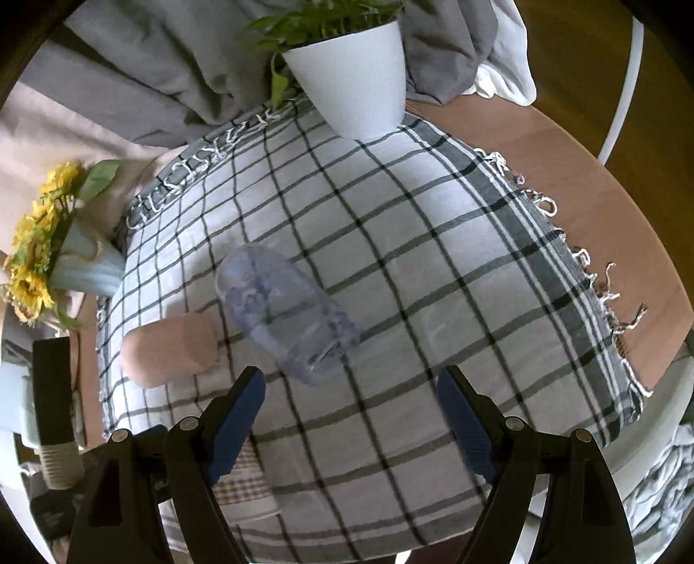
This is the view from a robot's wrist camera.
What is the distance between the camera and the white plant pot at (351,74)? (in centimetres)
It's roughly 20.7cm from the lens.
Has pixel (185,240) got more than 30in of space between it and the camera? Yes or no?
No
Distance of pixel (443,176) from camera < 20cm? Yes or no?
No
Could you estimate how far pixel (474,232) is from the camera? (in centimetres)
Somewhere near 22.2cm.
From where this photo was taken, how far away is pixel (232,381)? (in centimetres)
About 24.0cm.
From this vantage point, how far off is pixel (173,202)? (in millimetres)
About 400mm.
